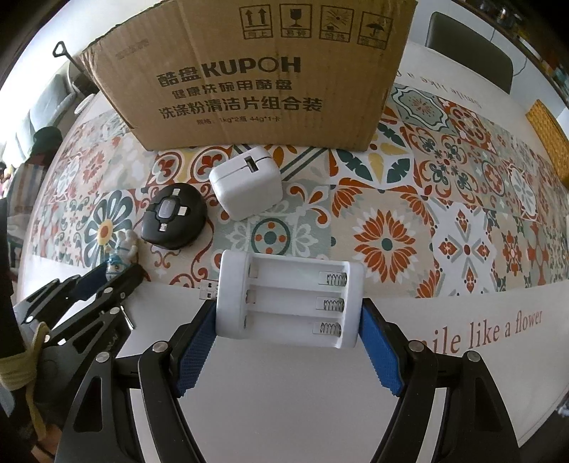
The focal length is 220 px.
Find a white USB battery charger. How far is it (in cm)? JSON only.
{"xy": [245, 183], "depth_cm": 13.0}
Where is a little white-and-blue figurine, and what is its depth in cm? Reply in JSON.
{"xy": [123, 254], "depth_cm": 14.9}
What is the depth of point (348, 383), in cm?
13.3
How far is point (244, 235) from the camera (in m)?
0.167
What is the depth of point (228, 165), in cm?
13.3
